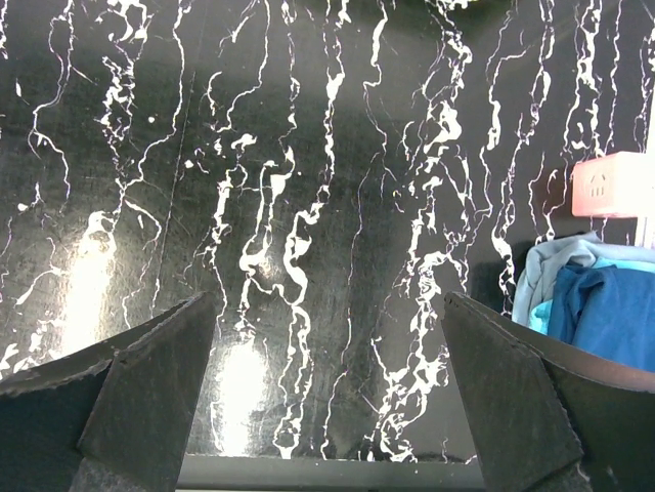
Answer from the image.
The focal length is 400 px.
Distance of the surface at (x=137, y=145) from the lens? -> approx. 0.344 m
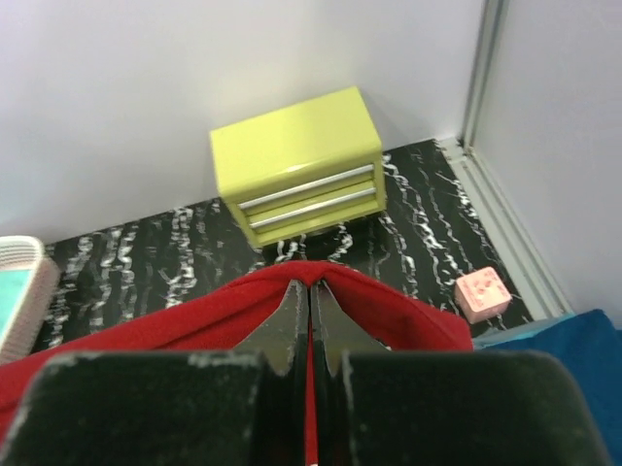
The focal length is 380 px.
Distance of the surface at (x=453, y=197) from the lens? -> approx. 0.748 m
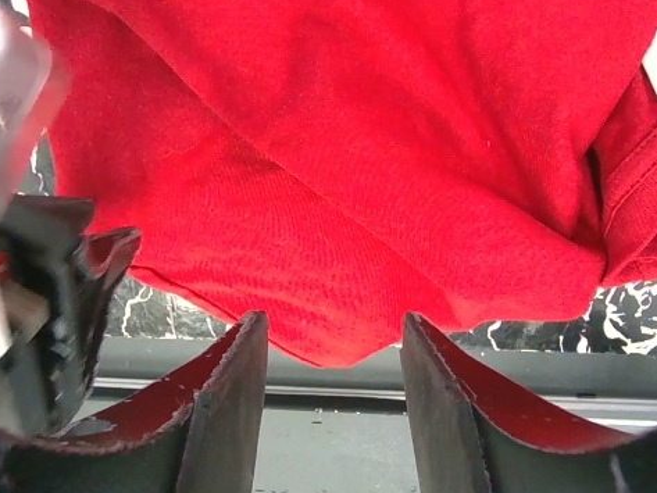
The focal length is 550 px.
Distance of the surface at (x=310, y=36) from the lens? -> approx. 0.217 m
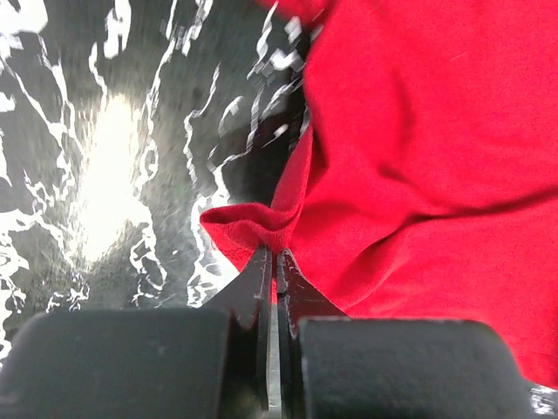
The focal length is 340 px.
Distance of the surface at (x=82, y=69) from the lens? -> approx. 0.212 m
